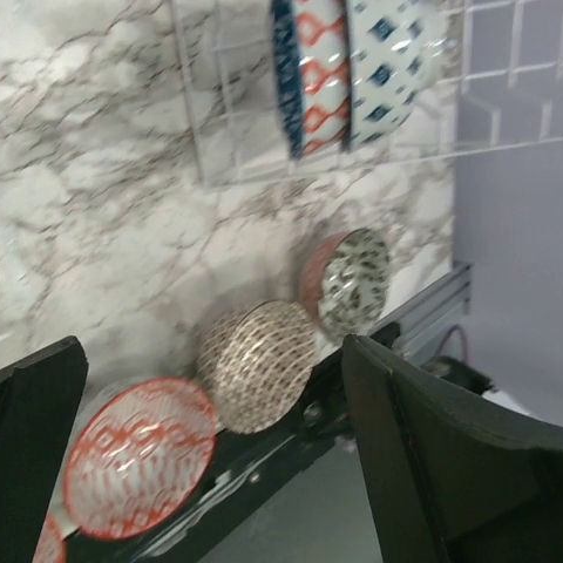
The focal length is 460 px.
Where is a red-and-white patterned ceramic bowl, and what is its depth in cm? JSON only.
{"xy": [141, 456], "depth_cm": 34.6}
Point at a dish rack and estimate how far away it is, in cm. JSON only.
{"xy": [524, 79], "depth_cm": 58.6}
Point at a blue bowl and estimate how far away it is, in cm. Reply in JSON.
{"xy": [286, 20], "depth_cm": 25.4}
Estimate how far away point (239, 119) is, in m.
0.380
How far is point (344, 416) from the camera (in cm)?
54.7
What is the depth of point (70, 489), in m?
0.284
